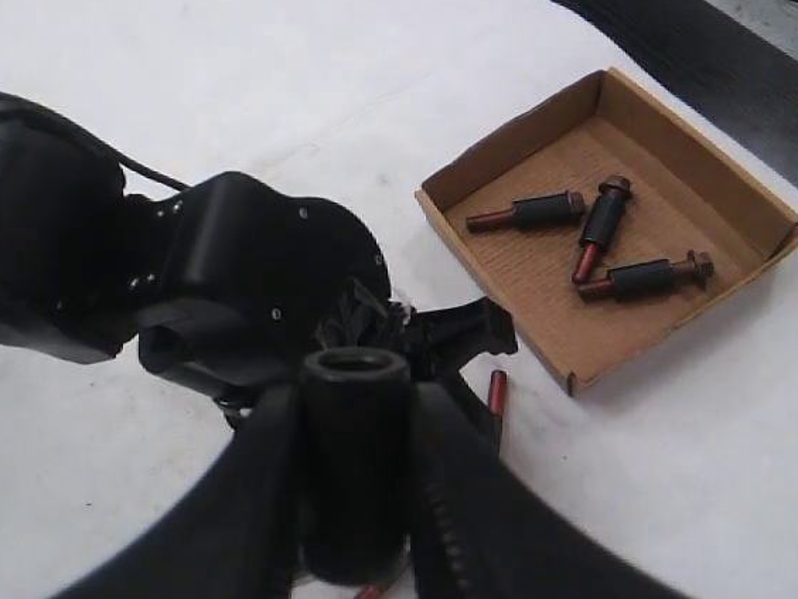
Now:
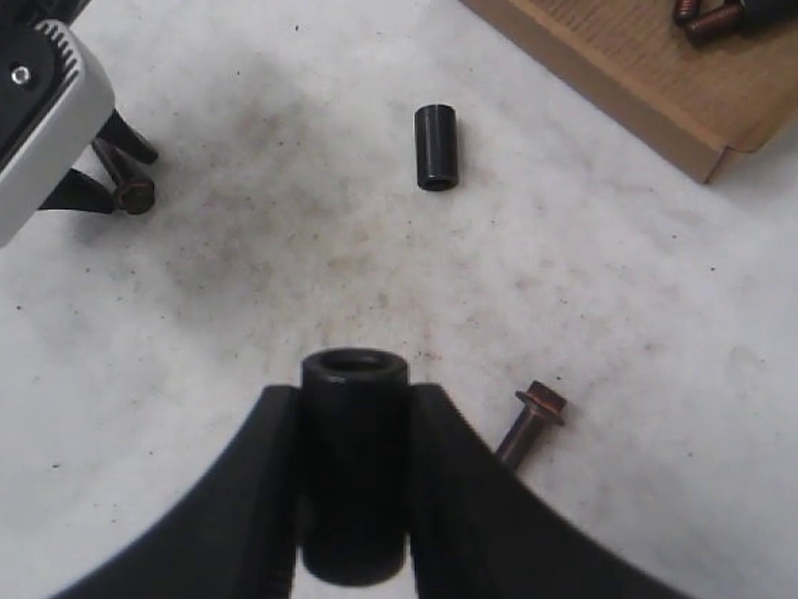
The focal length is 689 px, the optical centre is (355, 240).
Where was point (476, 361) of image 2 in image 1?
hidden
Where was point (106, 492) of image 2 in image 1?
[119, 529]
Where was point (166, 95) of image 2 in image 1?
hidden
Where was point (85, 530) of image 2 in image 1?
[97, 554]
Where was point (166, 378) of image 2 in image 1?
[180, 455]
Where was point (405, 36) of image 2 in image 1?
[397, 250]
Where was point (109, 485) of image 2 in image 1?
[122, 524]
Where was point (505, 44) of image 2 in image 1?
[461, 271]
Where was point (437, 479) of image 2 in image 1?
on the gripper
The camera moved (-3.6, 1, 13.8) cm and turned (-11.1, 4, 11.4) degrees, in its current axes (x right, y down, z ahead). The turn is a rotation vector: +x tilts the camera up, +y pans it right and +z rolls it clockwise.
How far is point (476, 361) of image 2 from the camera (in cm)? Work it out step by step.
Match in image 1: hidden, so can't triangulate
Estimated depth ≈ 28.1 cm
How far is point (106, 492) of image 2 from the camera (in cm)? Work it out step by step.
Match in image 1: (119, 529)
Lens distortion: small
Without the rotation = (119, 529) rotated by (11.1, -4, -11.4) degrees = (129, 430)
Shift in y = 430 − 492 = -62 px
Pixels from centre = 430 − 240 = 190 px
Depth = (focal length × move down − pixels from centre × move ahead) / shift = (689 × 1 − 190 × 13.8) / (-62) = (689 − 2622) / (-62) = -1933 / (-62) = 31.2 cm
